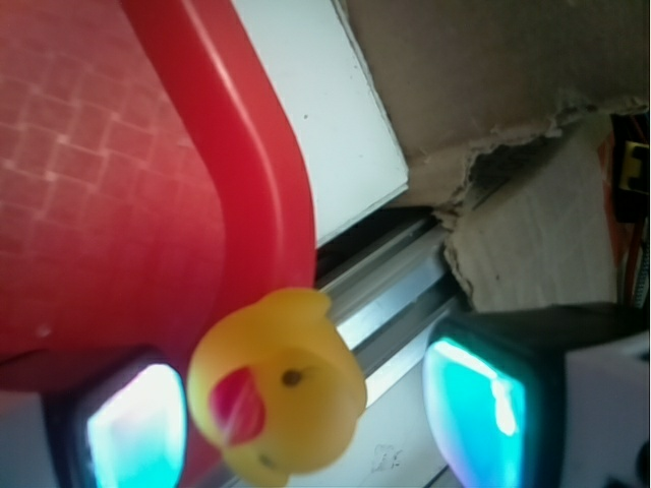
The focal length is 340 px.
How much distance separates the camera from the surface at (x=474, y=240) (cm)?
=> Looks like 9.5 cm.
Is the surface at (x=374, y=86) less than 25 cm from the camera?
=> yep
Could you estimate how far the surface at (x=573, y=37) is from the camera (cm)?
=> Approximately 6.1 cm.
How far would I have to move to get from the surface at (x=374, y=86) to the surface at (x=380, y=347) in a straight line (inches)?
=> About 3.2 in.
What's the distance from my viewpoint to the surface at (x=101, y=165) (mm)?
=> Around 69 mm.
